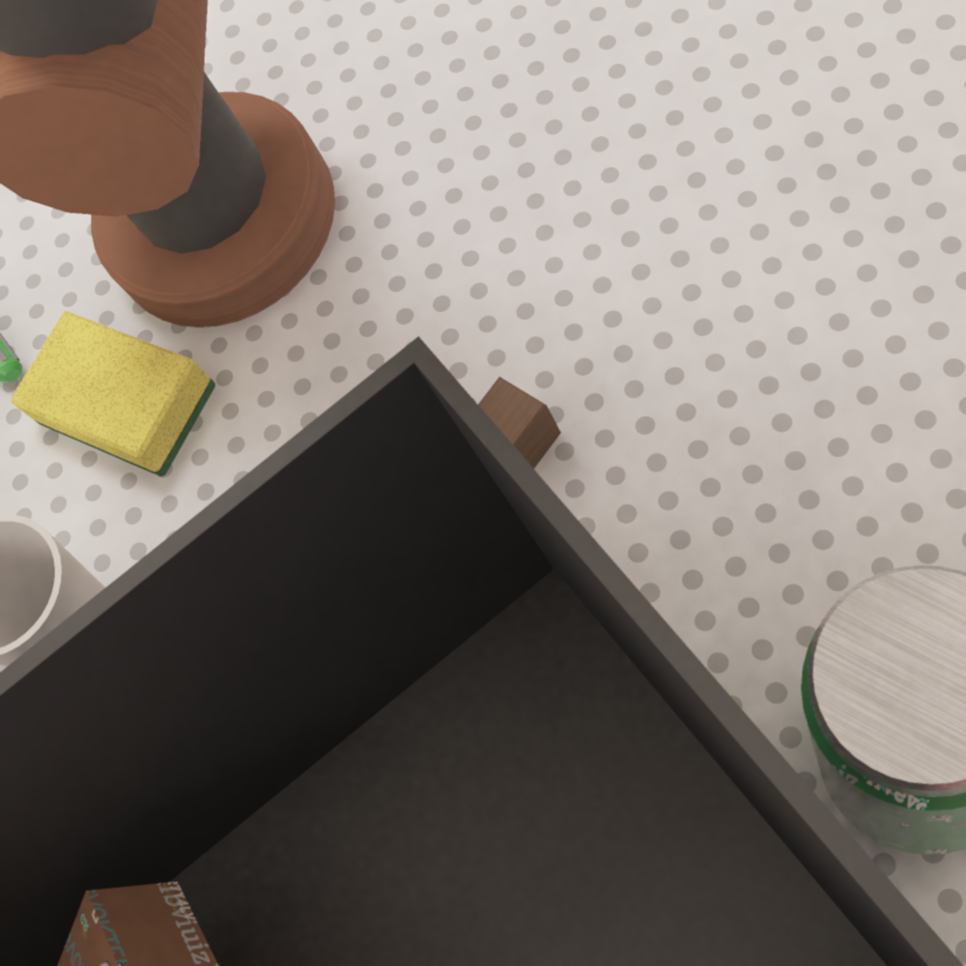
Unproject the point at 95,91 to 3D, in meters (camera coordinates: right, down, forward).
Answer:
(-0.160, -0.162, 0.617)

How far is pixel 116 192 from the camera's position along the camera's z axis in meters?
0.685

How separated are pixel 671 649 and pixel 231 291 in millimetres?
397

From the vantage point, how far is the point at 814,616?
2.126 ft

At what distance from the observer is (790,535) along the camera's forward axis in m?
0.664

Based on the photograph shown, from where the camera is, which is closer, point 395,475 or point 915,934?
point 915,934

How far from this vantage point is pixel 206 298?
2.479 feet

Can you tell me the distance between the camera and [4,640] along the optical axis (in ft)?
2.308

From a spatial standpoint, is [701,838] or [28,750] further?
[701,838]

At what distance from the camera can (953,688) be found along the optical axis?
1.621ft

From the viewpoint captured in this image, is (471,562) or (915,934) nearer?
(915,934)

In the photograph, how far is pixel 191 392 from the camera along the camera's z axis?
0.754 m

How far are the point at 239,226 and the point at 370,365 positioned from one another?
98mm

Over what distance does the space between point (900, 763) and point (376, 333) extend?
371 mm

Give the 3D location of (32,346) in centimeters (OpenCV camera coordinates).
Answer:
(-24.6, -7.5, 81.3)

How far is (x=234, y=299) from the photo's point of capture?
761 mm

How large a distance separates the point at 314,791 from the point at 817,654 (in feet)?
0.868
